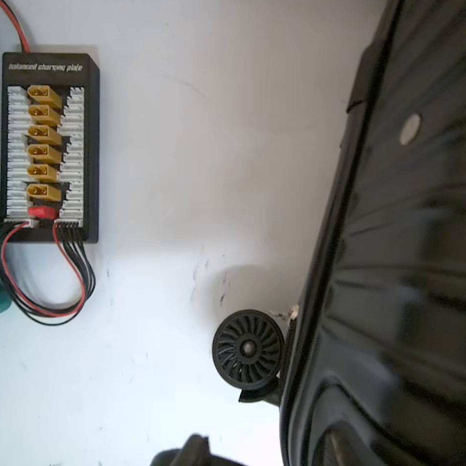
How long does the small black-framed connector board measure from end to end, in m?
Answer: ~0.136 m
